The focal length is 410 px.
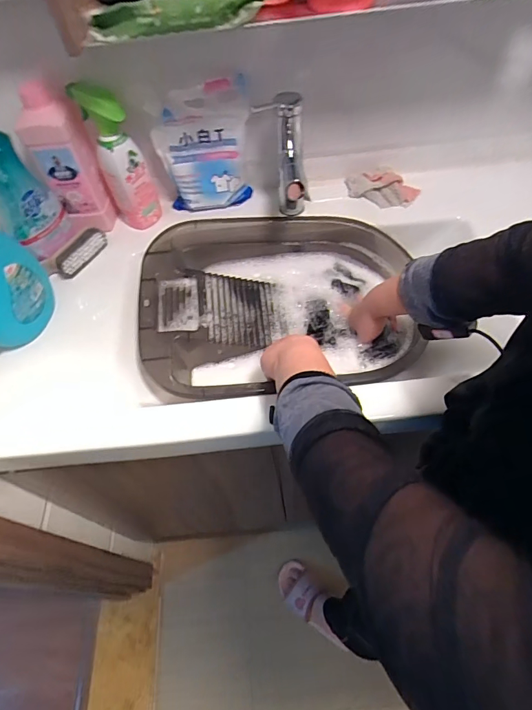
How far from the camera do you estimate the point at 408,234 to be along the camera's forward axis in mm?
762

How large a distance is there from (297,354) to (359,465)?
0.637 ft

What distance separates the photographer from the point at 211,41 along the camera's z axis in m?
0.52

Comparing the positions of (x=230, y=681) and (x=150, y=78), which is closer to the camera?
(x=150, y=78)

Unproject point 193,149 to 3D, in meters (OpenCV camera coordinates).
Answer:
(-0.125, -0.357, 0.711)

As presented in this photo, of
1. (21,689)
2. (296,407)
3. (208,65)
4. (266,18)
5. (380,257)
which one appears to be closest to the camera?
(296,407)

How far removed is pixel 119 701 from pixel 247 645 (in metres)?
0.35

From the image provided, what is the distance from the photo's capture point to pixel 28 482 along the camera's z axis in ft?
2.27

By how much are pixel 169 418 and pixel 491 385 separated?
1.358 feet

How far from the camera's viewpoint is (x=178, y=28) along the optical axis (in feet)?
1.56

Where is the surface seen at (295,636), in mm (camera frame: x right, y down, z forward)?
(82, 791, 1173)

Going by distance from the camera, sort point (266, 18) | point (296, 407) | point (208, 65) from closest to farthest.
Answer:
point (296, 407), point (266, 18), point (208, 65)

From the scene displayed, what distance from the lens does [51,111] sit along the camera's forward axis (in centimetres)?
61.5

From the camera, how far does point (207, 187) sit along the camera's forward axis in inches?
29.66

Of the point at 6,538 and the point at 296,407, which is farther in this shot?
the point at 6,538

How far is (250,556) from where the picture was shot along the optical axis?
126.6 centimetres

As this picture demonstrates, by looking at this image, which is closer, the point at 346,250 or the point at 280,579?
the point at 346,250

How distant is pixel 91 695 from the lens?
109.1 cm

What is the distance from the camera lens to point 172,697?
3.578ft

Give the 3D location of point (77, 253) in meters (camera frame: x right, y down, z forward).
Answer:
(-0.329, -0.178, 0.720)

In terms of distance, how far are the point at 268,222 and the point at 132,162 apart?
24.8 cm

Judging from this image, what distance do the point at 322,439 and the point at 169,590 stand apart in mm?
1127

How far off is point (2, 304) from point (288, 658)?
3.766 ft
